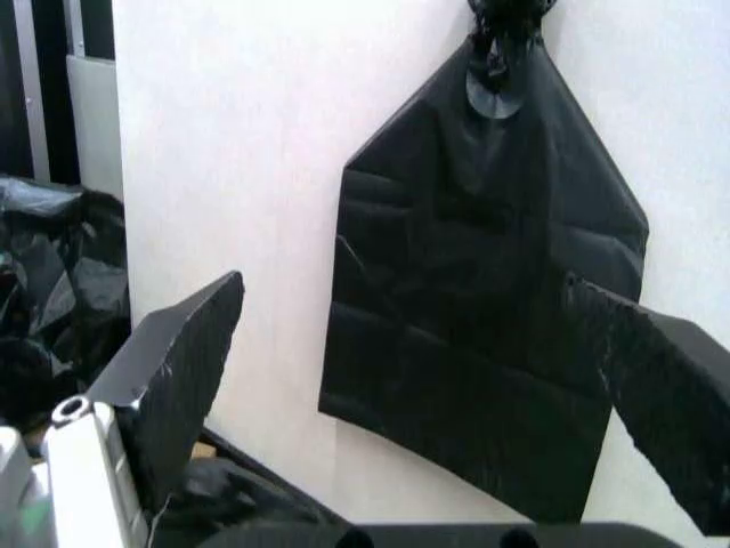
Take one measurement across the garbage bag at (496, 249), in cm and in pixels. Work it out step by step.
Physical size ≈ 30.8 cm
Edge pixels: (339, 209), (640, 286)
Size in the image = √((640 − 339)² + (286 − 209)²) = 311 px
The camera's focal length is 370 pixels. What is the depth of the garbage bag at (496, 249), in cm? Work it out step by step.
Distance = focal length × physical size / size in the image = 370 × 30.8 / 311 = 36.6 cm
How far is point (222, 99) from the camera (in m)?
0.521
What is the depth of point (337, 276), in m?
0.458
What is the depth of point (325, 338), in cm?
51.2
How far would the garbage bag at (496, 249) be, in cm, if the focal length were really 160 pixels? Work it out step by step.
Distance = focal length × physical size / size in the image = 160 × 30.8 / 311 = 15.8 cm
